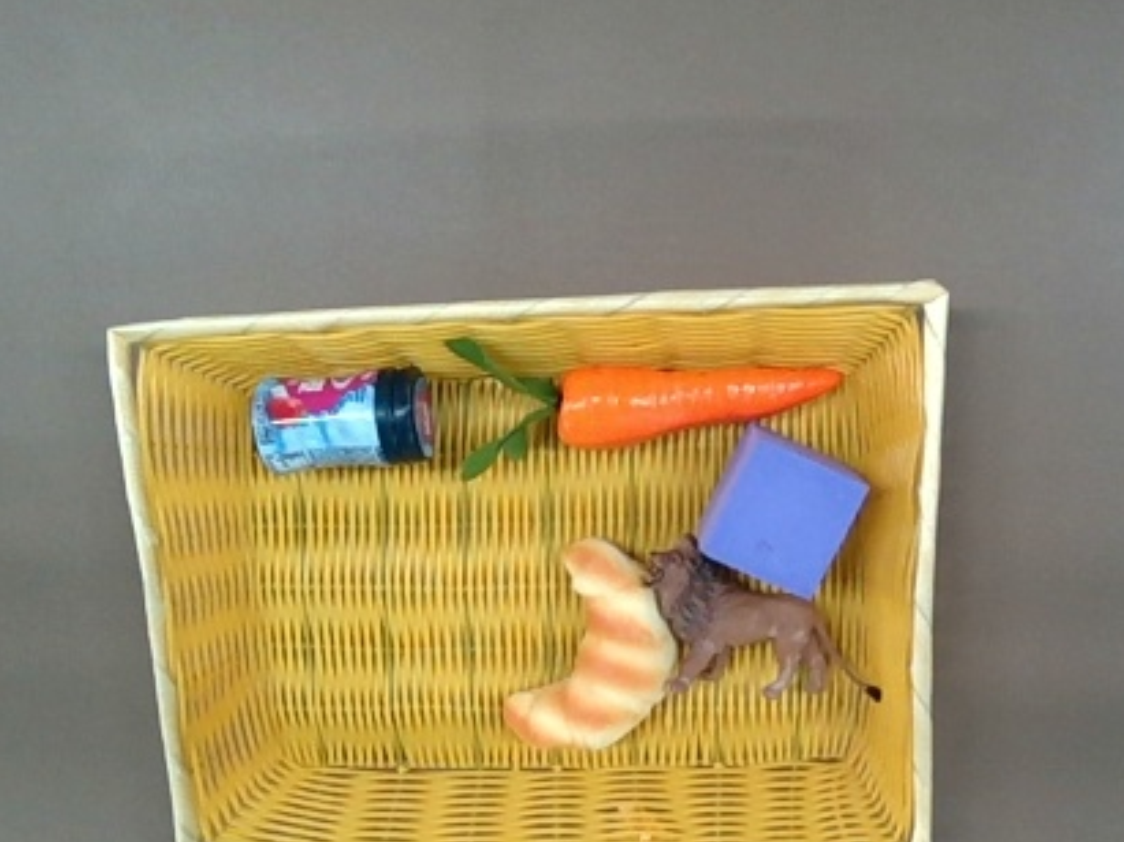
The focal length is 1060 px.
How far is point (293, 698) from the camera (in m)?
0.585
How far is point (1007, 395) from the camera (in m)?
0.545
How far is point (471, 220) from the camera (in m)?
0.538
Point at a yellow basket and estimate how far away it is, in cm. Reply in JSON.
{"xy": [345, 619], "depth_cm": 57.3}
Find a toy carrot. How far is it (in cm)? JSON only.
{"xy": [613, 405], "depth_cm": 51.7}
